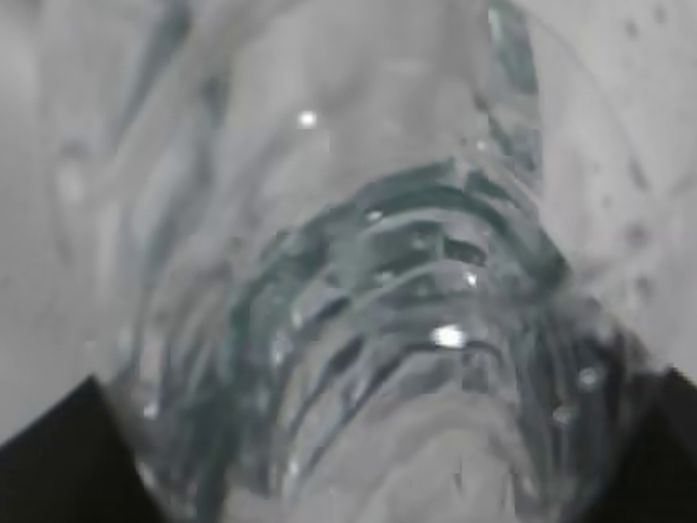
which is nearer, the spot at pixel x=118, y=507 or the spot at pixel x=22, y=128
spot at pixel x=118, y=507
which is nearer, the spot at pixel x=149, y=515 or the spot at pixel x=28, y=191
spot at pixel x=149, y=515
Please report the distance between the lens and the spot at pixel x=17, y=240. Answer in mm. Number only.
182
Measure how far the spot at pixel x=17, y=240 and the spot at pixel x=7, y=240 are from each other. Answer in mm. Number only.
2
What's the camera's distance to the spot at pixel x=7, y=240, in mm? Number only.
181
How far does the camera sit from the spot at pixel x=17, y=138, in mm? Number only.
175
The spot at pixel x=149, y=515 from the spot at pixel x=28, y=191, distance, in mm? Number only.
107
